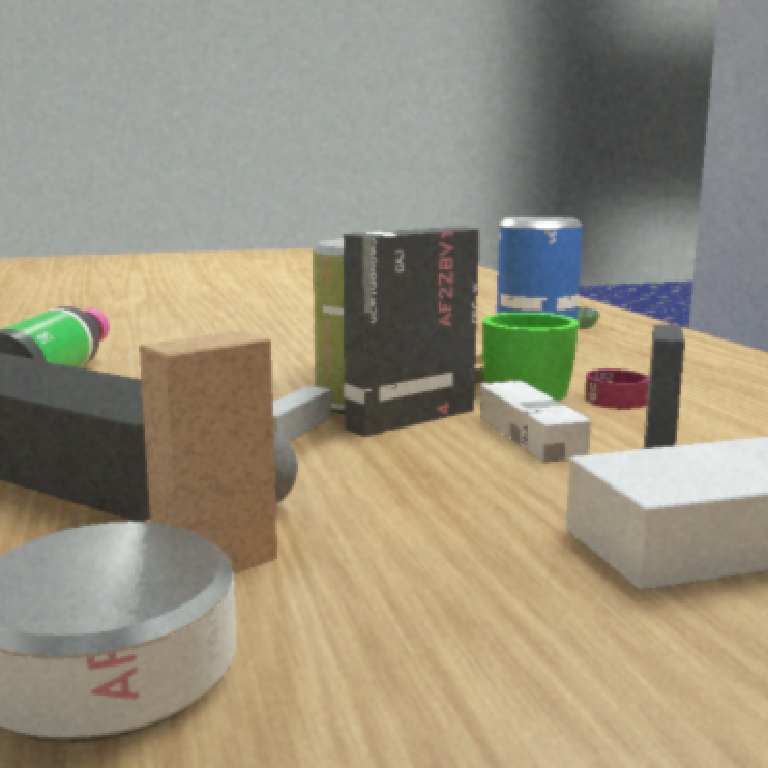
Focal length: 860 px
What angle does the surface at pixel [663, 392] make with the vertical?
0 deg

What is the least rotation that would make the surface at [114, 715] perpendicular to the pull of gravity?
90 deg

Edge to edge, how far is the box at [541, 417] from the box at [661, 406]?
2.9 centimeters

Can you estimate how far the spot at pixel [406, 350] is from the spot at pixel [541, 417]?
9.4 centimeters

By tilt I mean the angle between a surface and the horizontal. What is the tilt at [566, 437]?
90 deg

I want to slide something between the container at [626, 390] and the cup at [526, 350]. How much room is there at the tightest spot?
0.9 centimeters

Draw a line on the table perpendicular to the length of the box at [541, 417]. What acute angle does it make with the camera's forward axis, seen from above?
73 deg

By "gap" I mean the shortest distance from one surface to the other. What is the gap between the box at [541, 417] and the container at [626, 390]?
5.8 centimeters

